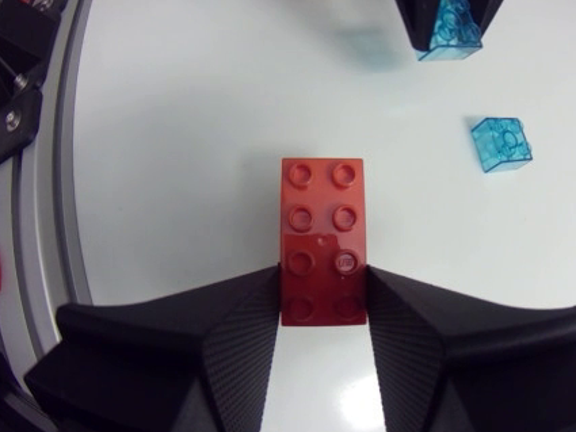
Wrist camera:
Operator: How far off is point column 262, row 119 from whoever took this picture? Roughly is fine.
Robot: Roughly 0.17 m.
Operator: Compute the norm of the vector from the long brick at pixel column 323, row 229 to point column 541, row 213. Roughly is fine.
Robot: Roughly 0.17 m.
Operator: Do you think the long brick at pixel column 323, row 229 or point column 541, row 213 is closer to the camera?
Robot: The long brick at pixel column 323, row 229.
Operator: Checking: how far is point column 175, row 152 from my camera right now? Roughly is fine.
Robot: Roughly 0.17 m.
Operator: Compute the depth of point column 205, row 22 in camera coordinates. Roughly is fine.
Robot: Roughly 0.19 m.
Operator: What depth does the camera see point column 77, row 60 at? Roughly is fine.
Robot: Roughly 0.18 m.
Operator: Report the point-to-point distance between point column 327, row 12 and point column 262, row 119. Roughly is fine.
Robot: Roughly 0.11 m.
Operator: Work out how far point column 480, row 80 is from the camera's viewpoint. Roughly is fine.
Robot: Roughly 0.18 m.
